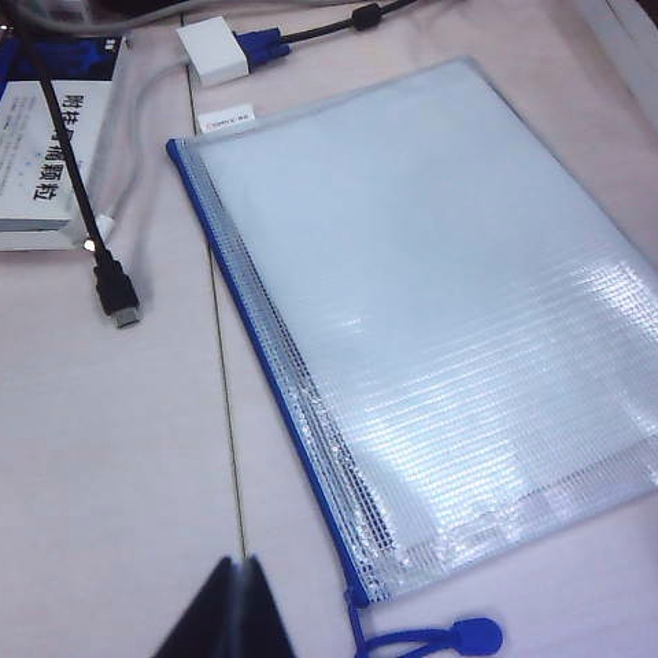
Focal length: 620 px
What distance lies between the blue-and-white box seen at <33, 132> and the tips of the gripper? Give it in inches.
15.9 inches.
